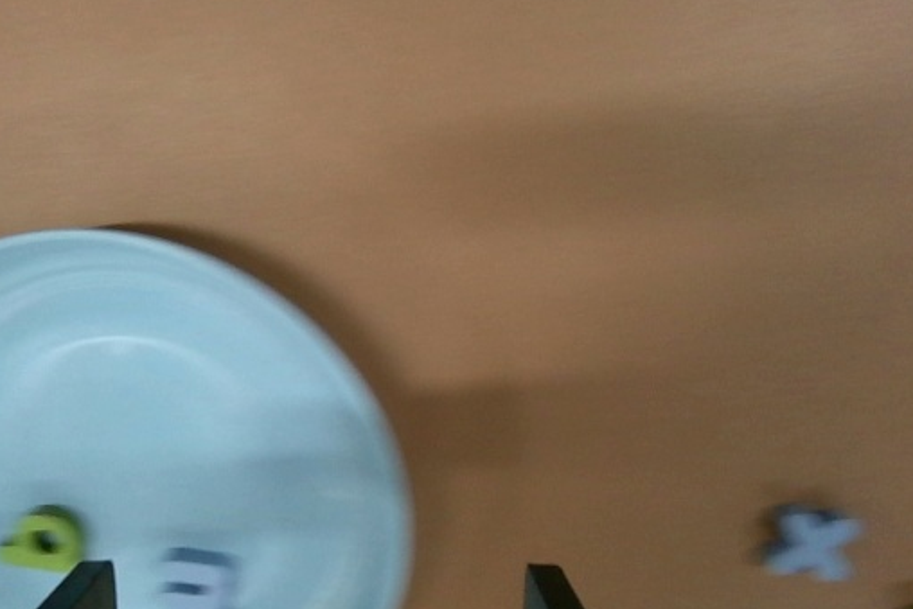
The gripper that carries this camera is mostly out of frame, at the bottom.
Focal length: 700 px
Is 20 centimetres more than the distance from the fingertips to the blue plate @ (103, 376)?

yep

